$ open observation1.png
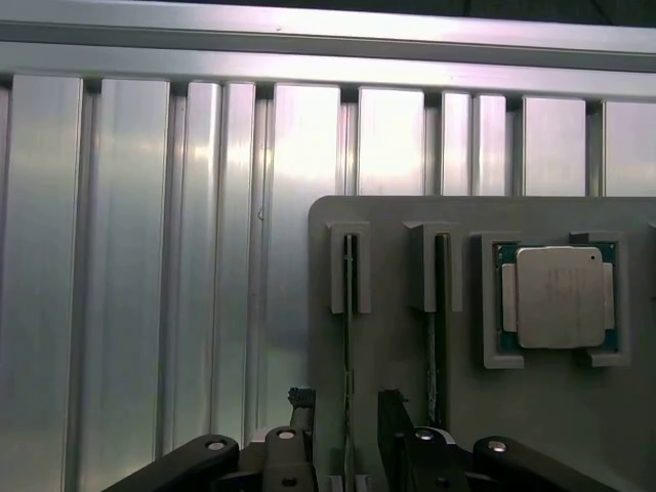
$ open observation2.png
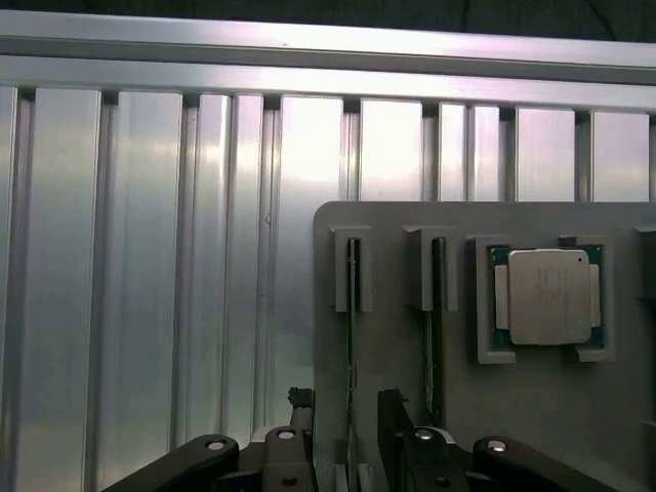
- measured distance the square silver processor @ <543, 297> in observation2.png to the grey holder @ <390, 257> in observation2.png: 71 mm.
